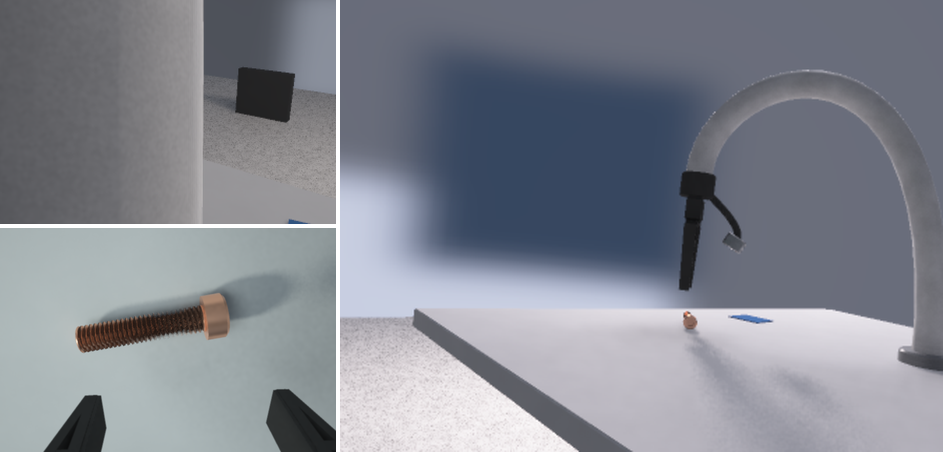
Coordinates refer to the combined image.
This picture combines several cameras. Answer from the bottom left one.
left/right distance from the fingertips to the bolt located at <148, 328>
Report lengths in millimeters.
Left by 17 mm.

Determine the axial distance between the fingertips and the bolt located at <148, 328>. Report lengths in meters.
About 0.05 m.

